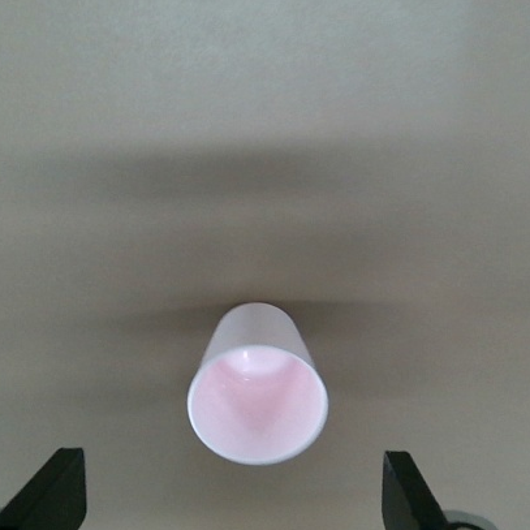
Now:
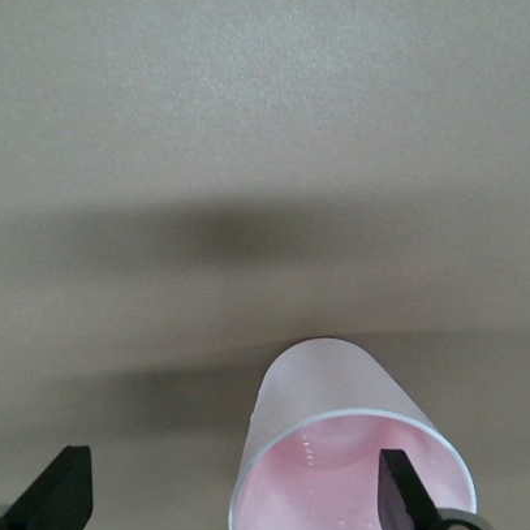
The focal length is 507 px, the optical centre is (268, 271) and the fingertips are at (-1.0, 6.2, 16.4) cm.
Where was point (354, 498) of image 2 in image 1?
[269, 404]
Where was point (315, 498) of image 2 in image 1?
[243, 401]
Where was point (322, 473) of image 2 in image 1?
[253, 388]
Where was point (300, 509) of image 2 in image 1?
[234, 406]
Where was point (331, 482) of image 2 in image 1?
[257, 394]
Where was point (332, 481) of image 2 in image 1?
[258, 393]
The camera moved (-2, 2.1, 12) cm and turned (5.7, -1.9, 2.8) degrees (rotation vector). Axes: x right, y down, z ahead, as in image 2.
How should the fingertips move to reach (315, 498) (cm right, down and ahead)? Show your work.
Match in image 1: (243, 401)
Lens distortion: small
Corrected for the turn = (243, 401) rotated by (-5.7, 1.9, -2.8) degrees = (267, 457)
Disparity in x = 267 - 315 = -48 px
Pixels from centre = 267 - 268 = -1 px
Depth = (focal length × move right - pixels from centre × move ahead) / disparity = (507 × (-2) - (-1) × 12) / (-48) = (-1014 - (-12)) / (-48) = -1002 / (-48) = 20.9 cm
Right of the camera = (x - centre x) × depth / focal length = (315 - 268) × 20.9 / 507 = 1.9 cm
Down from the camera = (y - centre y) × depth / focal length = (498 - 271) × 20.9 / 507 = 9.4 cm
Offset = (right, down, depth) - fingertips = (1.9, 9.4, 20.9) - (-1.0, 6.2, 16.4) = (2.9, 3.2, 4.5) cm
Between the fingers? no
